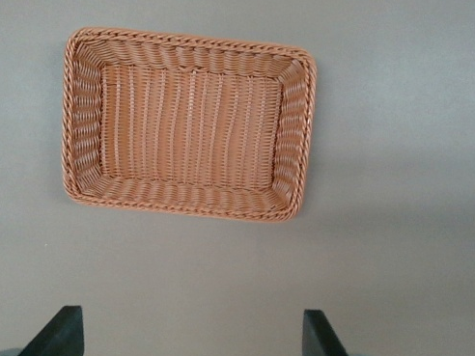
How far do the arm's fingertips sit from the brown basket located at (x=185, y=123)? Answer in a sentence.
The brown basket located at (x=185, y=123) lies roughly 44.1 cm from the fingertips.
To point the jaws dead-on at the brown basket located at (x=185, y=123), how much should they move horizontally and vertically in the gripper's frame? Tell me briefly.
Go 3.9 cm left and 12.4 cm up.
